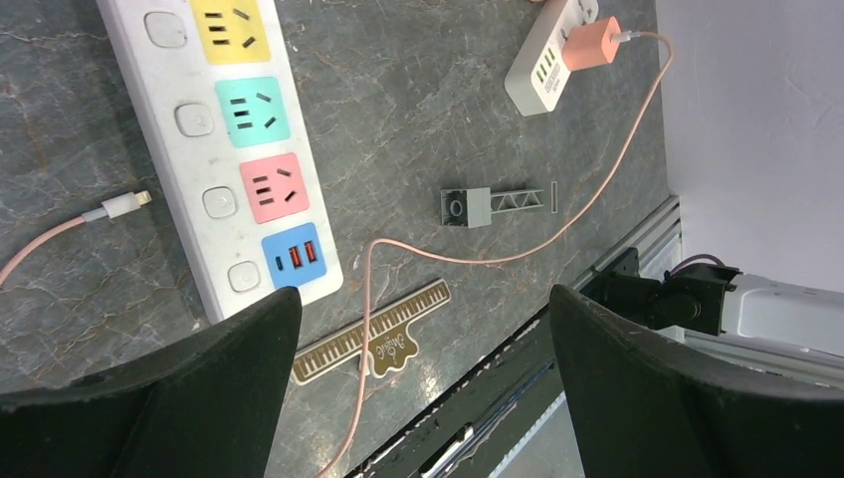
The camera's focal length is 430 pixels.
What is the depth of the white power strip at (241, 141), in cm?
21.9
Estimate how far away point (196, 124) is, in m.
0.210
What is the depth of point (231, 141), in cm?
22.3
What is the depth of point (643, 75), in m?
0.631
